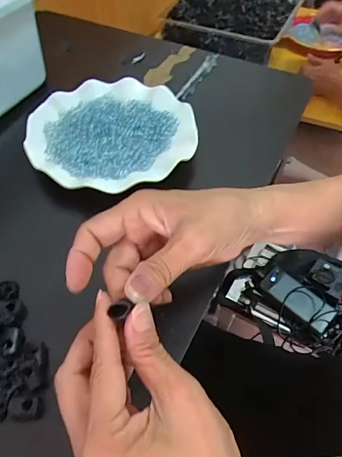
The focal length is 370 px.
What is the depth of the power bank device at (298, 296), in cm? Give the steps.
Opposite edges: (265, 276), (329, 323)
Physical size ≈ 16.4 cm
Apparent size = sqrt((329 - 265)^2 + (323 - 276)^2) = 79 px
Depth = focal length * physical size / apparent size = 370 * 16.4 / 79 = 76.8 cm
